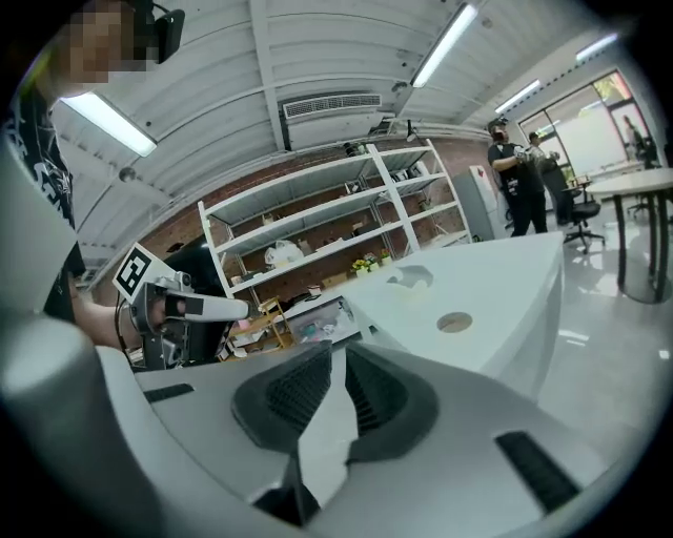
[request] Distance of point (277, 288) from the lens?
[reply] 81.2 in
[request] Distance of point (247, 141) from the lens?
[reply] 67.2 in
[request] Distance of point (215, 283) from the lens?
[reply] 59.4 in
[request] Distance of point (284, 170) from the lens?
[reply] 81.5 in
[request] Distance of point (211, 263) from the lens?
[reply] 58.9 in
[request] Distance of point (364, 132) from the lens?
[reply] 80.8 in
